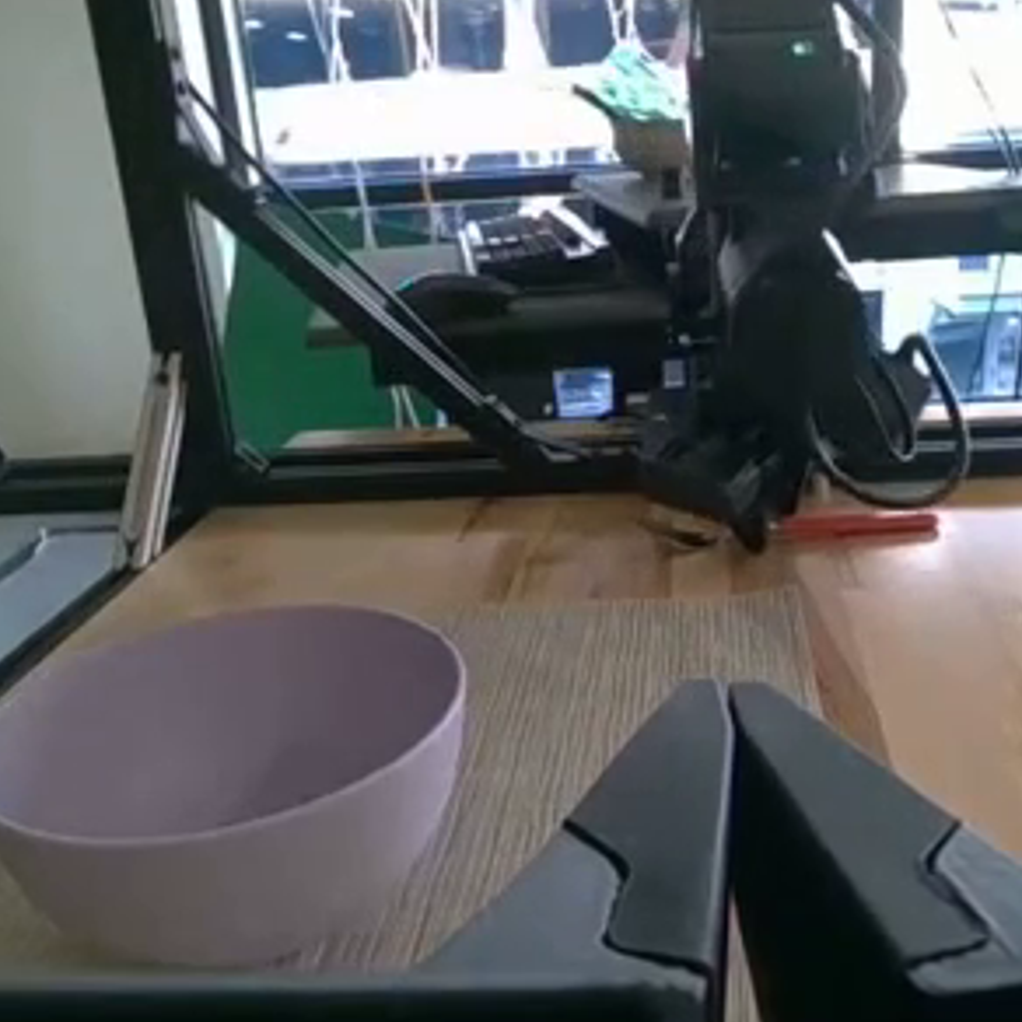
<question>Grasp planning: width of the lavender bowl near (208,771) (m)?</question>
<answer>0.129</answer>
